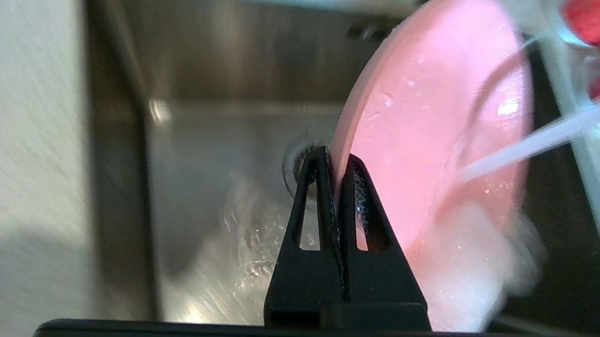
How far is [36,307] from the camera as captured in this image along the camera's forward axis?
5.30 inches

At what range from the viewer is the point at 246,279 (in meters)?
0.358

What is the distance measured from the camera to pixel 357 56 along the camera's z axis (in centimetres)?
37.3

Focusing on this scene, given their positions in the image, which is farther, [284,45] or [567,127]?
[284,45]

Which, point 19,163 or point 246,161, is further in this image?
point 246,161

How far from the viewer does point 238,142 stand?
0.390m

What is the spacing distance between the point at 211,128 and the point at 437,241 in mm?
293

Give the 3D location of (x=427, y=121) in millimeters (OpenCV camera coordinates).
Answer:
(72, -29, 173)

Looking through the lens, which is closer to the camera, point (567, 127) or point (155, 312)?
point (567, 127)

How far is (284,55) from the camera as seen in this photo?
34.7 cm

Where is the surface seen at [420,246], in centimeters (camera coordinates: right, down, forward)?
(7.3, 4.6, 18.6)

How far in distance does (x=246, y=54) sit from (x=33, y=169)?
23.7cm

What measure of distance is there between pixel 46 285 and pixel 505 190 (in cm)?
27.0

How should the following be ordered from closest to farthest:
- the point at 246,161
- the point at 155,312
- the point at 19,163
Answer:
1. the point at 19,163
2. the point at 155,312
3. the point at 246,161

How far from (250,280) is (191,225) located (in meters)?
0.094

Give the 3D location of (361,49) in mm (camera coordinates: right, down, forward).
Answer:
(73, -149, 363)

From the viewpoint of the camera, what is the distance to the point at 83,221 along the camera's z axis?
0.151 meters

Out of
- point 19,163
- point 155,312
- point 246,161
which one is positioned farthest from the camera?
point 246,161

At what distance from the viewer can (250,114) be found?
1.329 ft

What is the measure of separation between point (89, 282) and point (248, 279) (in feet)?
0.748

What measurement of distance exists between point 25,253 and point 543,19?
56.7cm

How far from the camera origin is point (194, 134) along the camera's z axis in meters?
0.371

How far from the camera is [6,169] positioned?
14.2cm
